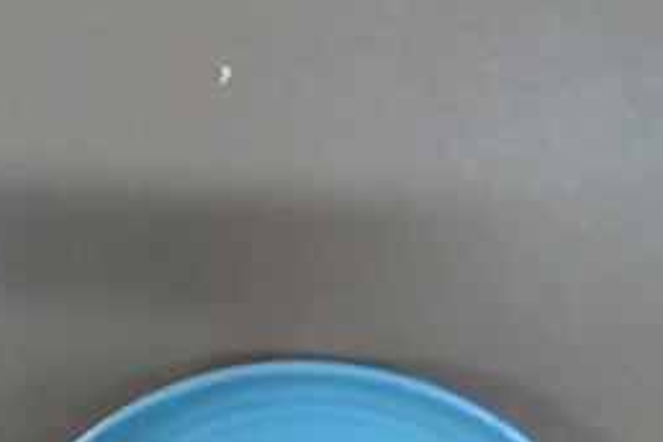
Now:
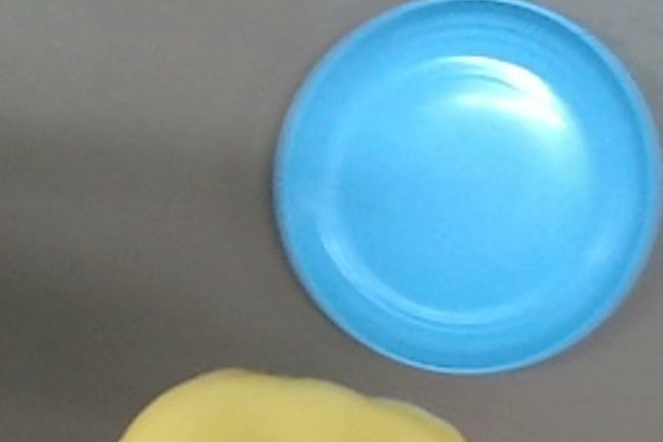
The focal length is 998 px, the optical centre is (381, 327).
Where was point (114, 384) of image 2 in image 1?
out of view
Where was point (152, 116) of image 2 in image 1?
out of view
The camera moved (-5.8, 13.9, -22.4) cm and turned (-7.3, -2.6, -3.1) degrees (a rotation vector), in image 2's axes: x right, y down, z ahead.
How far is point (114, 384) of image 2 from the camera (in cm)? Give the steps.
Same point in image 1: out of view, so can't triangulate
Depth ≈ 58.6 cm
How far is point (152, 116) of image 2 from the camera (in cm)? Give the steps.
Same point in image 1: out of view, so can't triangulate
Depth ≈ 54.6 cm
